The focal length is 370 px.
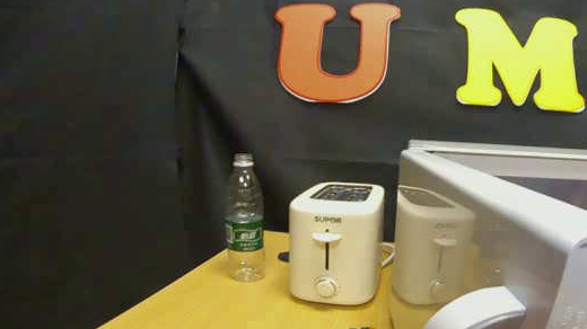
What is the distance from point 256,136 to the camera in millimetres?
857

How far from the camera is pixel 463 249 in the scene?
0.181 m

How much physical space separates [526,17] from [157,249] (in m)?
1.148

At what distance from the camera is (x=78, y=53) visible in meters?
0.644

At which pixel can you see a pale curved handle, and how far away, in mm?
[470, 320], 115 mm

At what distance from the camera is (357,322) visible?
0.397m

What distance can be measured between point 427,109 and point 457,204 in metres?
0.645

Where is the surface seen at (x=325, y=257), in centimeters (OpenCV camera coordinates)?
(3.8, 13.4, 44.3)

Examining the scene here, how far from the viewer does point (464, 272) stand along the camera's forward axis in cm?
17.5

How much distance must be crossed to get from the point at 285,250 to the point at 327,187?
0.618 ft

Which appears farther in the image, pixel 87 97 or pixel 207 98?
pixel 207 98

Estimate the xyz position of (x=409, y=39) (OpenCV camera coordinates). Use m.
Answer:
(0.265, -0.344, 0.787)

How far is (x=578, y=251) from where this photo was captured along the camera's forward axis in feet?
0.289

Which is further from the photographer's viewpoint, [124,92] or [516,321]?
[124,92]

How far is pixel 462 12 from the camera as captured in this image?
0.752 meters

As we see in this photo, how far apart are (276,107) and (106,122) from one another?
40.0 centimetres

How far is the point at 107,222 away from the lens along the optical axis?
73.7 centimetres

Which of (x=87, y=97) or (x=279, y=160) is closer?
(x=87, y=97)
